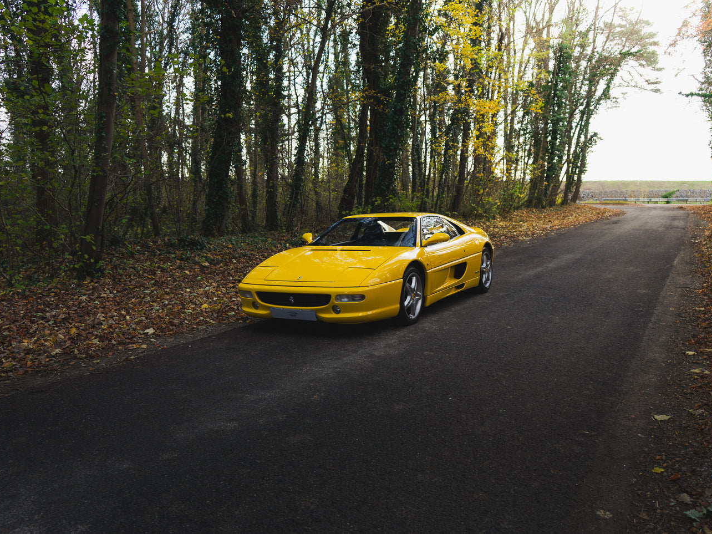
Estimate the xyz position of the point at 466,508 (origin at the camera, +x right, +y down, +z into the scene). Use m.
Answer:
(0.56, 1.23, 2.47)

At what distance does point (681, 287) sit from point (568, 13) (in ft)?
81.6

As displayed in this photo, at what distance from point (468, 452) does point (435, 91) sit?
1656cm

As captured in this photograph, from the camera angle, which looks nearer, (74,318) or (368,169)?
(74,318)

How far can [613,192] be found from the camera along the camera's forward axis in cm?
5170

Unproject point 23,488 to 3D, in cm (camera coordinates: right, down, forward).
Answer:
(-183, 122, 272)

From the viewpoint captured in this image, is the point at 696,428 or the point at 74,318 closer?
the point at 696,428

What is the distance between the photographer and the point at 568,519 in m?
2.38

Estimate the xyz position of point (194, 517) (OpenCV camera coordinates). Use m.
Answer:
(-0.80, 1.24, 2.42)

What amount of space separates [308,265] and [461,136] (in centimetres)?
1306

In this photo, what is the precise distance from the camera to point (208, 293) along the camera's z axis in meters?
8.16

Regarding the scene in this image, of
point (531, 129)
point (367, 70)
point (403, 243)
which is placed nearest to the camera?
point (403, 243)

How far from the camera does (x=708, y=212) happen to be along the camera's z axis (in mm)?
25355

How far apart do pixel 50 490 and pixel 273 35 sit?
14887mm

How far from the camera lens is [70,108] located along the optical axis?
8.70 meters

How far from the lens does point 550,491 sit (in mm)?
2609

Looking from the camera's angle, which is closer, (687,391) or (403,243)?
(687,391)

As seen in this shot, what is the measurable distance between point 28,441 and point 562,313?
5.88 metres

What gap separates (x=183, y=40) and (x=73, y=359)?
56.7 ft

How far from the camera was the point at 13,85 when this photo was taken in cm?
845

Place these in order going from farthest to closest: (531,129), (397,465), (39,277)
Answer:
(531,129), (39,277), (397,465)

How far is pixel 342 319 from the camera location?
5.43 meters

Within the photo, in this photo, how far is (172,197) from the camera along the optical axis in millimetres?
15590
